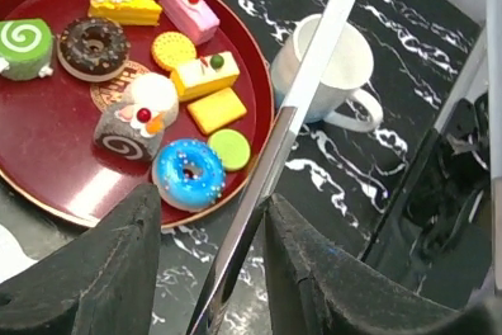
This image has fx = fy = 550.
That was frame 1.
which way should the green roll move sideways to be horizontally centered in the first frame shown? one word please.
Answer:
right
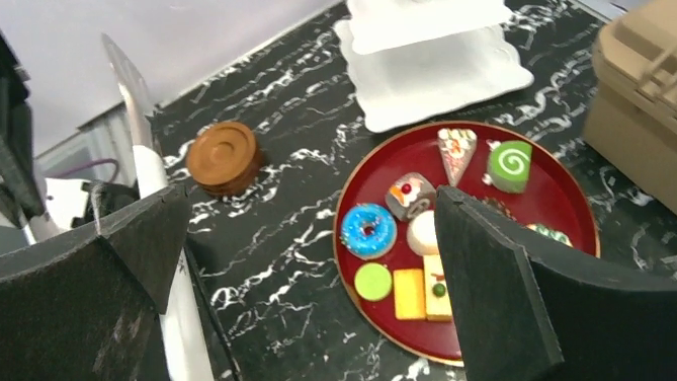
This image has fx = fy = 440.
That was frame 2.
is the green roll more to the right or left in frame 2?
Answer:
right
